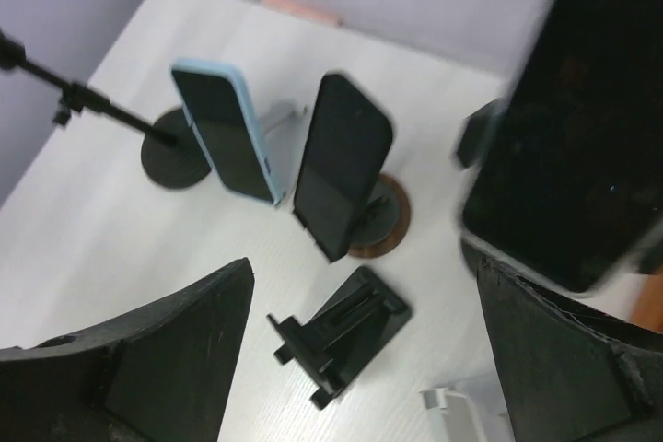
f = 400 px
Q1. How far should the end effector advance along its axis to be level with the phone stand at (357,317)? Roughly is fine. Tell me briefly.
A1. Looks like 69mm.

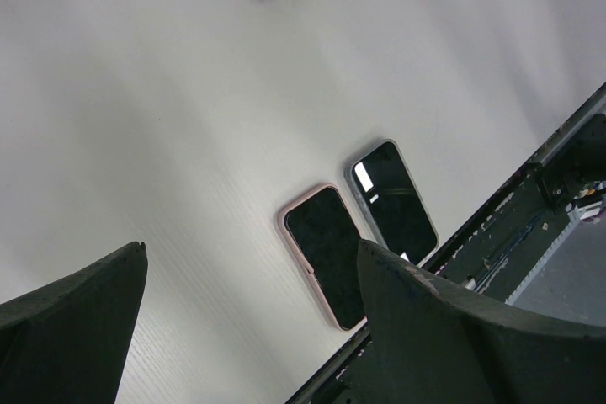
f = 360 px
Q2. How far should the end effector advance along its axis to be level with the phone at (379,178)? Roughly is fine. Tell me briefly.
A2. Looks like 194mm.

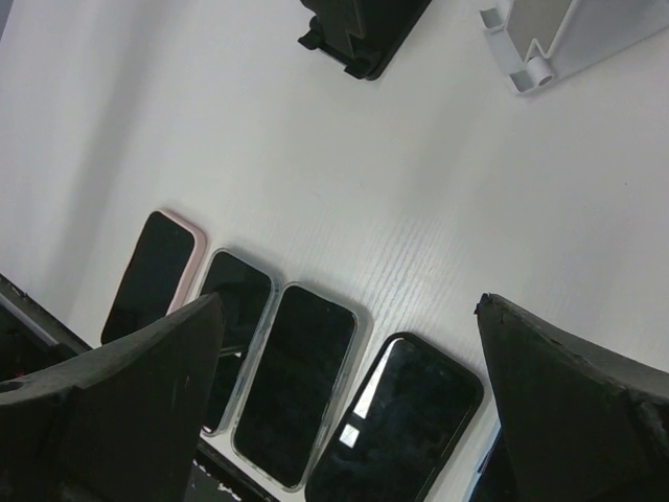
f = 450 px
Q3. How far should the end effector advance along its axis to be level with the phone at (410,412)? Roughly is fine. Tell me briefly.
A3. Looks like 28mm.

